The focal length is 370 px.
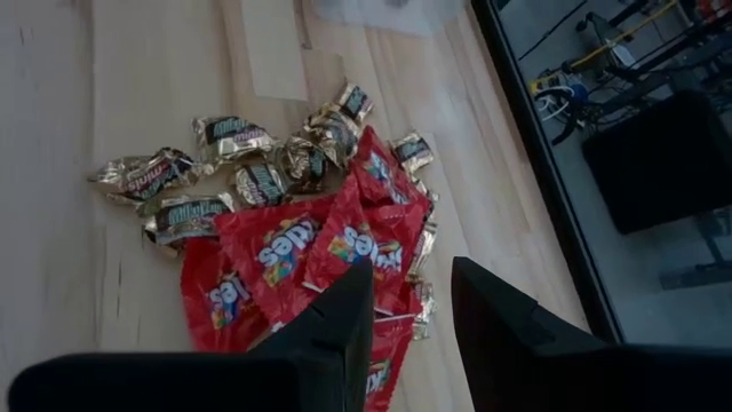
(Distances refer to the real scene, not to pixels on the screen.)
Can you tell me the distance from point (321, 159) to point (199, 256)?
0.331 ft

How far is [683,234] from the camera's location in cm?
256.7

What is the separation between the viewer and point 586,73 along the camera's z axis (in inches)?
101.43

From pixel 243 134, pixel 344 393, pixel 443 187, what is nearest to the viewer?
pixel 344 393

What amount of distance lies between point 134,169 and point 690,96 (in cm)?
241.4

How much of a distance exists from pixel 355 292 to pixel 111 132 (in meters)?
0.20

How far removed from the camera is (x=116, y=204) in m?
0.20

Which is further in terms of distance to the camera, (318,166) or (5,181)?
(318,166)

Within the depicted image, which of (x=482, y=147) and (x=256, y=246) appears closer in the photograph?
(x=256, y=246)

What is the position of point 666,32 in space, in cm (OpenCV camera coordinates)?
(265.2, -157.0, 329.8)

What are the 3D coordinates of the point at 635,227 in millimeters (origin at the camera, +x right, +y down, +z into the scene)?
(1487, 105, 2064)

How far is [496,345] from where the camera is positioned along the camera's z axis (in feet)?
0.24

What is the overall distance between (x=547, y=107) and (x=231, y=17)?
2133 mm

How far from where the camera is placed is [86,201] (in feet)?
0.62

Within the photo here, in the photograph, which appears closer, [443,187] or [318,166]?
[318,166]

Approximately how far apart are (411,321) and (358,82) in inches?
7.92

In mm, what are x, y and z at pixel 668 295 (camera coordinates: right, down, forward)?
(1770, 518, 2183)

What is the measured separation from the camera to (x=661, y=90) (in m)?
2.16

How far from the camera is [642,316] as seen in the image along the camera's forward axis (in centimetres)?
197.1

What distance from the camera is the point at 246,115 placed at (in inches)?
9.99

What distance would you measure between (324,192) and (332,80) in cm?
10.3

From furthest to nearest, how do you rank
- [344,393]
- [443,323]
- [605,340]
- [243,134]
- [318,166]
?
[605,340] > [443,323] > [318,166] > [243,134] > [344,393]

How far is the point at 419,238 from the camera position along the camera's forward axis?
26.2 centimetres
